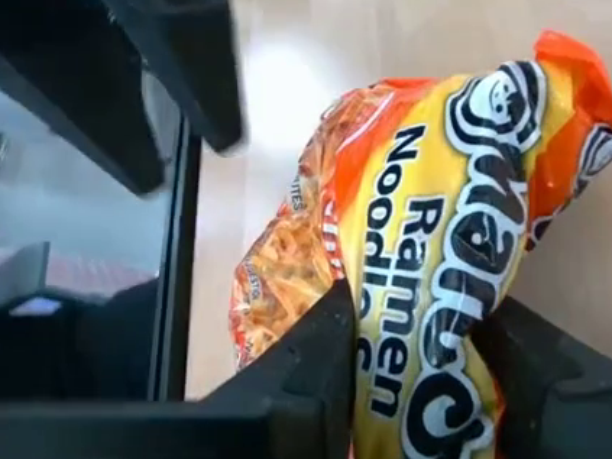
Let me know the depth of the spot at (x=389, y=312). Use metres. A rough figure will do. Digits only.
0.08

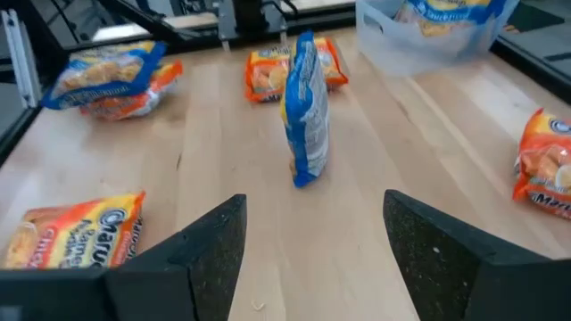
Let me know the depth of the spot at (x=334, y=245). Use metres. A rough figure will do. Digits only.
0.25

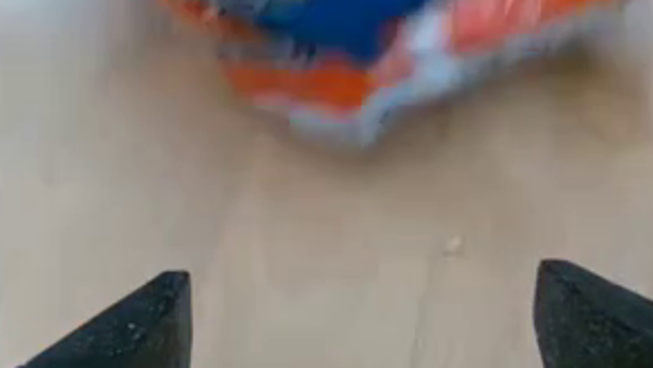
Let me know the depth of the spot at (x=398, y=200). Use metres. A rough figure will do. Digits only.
0.16

